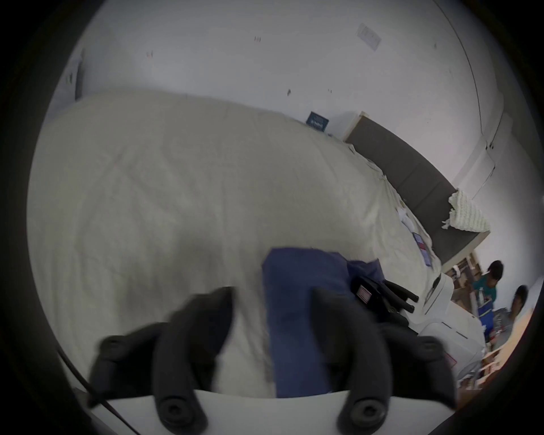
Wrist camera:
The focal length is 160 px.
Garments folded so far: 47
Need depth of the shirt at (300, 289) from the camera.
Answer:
~17.6 cm
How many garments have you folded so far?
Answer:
I have folded 47 garments so far.
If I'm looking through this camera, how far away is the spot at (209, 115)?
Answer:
~44.4 cm
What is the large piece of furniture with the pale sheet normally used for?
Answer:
Sleeping or resting.
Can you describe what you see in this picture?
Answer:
A bed with a pale sheet and a grey headboard stands against a white wall, with a folded dark blue cloth lying on it in front of my black gripper and people off to the right.
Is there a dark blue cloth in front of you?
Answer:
Yes, there is.
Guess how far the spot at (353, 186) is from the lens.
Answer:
~50.5 cm
